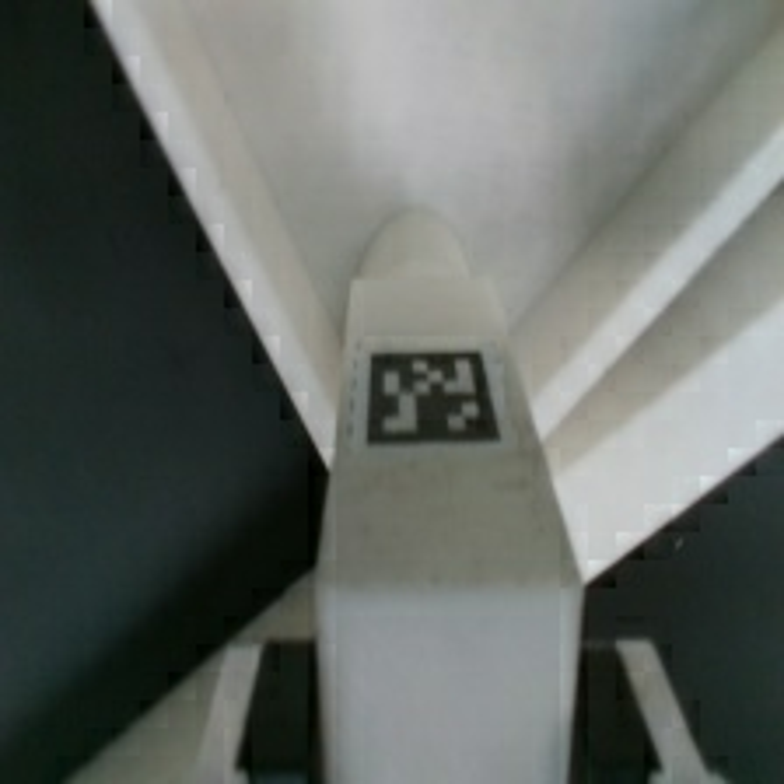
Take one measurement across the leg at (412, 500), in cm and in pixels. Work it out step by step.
Actual size: about 2.7 cm
Opposite edges: (330, 500), (551, 500)
Size in pixels = 551 - 330 = 221 px
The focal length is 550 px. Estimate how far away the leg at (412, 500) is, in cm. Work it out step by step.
Depth = focal length * actual size / size in pixels = 550 * 2.7 / 221 = 6.7 cm
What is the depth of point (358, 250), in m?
0.145
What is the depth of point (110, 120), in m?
0.138
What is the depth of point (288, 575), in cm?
17.1
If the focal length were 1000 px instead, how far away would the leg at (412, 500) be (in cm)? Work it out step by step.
Depth = focal length * actual size / size in pixels = 1000 * 2.7 / 221 = 12.2 cm
